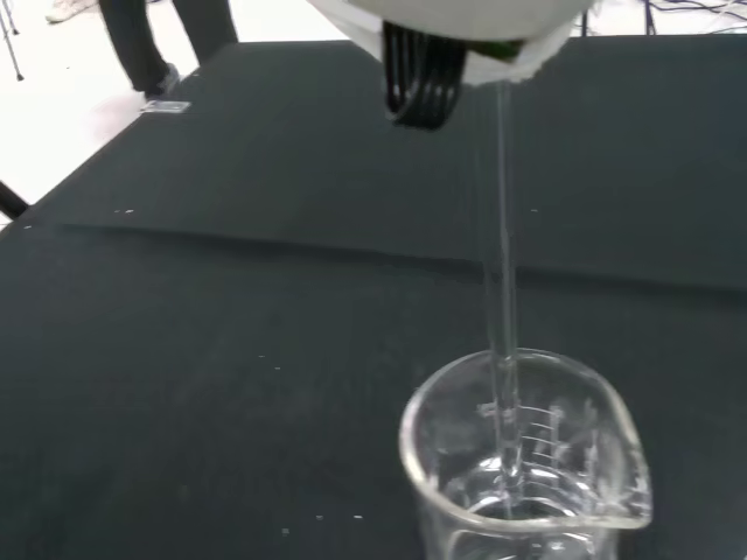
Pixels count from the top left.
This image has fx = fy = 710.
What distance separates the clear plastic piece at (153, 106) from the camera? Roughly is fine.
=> about 69 cm
